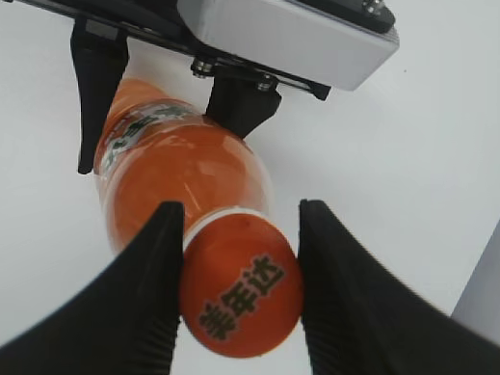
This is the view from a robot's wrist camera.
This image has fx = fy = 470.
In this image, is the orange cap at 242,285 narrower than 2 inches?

Yes

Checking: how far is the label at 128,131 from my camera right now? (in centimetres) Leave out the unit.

19.5

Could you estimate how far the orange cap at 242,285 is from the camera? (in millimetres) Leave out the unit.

102

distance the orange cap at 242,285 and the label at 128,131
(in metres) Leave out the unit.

0.110

